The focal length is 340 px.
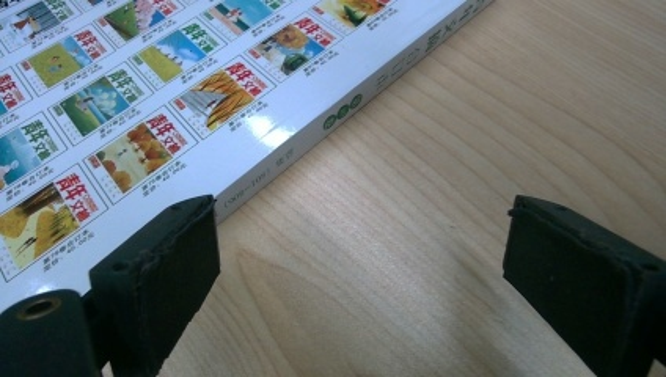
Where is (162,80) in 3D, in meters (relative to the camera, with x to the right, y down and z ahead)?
(-0.068, -0.043, 0.137)

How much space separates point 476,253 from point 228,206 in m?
0.09

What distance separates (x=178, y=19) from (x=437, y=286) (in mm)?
154

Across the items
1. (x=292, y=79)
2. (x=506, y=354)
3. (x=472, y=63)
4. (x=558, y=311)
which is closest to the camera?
(x=558, y=311)

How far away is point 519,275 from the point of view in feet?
0.28

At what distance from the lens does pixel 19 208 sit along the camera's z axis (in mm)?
117

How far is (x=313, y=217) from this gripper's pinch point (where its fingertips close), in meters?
0.02

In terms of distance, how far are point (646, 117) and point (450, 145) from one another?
8.1cm

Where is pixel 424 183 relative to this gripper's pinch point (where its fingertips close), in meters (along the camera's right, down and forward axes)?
(0.026, -0.008, 0.017)

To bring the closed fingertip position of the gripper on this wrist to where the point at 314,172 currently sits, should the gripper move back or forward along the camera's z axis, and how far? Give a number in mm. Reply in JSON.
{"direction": "forward", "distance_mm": 22}

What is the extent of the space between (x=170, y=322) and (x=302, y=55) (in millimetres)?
108

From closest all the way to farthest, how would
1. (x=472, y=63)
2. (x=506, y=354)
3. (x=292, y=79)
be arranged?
(x=506, y=354) → (x=292, y=79) → (x=472, y=63)

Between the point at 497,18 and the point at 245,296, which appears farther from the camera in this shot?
the point at 497,18

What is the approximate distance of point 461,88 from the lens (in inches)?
5.83

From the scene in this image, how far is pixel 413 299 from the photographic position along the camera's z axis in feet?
0.37

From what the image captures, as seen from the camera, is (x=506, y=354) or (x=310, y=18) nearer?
(x=506, y=354)

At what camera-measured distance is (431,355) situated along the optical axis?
10.4 cm

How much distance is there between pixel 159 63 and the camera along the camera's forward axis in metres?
0.14

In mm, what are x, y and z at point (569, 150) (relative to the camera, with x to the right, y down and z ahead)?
(93, -15, 133)

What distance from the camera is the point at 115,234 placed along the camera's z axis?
111 millimetres

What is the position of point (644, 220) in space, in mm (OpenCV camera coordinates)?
(110, 12, 120)

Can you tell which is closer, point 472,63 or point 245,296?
point 245,296

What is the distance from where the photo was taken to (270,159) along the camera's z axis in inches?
4.82

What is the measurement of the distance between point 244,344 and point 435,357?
0.06 m

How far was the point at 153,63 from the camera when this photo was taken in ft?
0.46

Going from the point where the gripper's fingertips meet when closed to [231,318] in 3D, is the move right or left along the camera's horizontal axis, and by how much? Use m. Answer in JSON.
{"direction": "left", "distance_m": 0.042}
